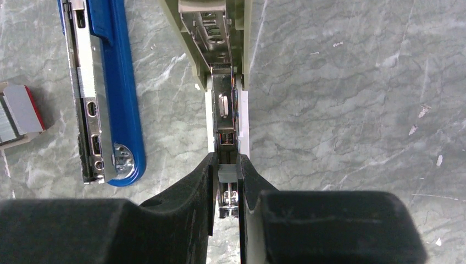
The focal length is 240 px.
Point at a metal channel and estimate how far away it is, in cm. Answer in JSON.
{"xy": [83, 43], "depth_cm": 14.7}
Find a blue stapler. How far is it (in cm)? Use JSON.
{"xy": [112, 155], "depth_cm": 16.1}
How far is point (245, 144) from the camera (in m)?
0.164
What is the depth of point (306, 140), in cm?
17.9
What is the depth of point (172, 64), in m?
0.174
